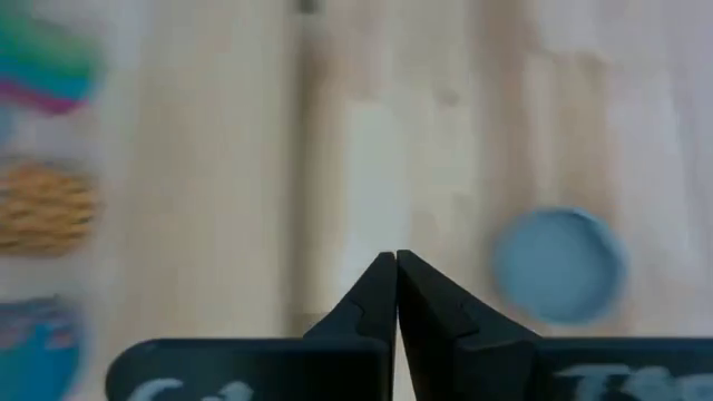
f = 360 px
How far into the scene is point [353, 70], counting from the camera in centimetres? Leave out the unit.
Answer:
23.1
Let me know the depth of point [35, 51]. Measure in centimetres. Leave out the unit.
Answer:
19.8
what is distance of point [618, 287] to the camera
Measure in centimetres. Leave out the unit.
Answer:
19.6
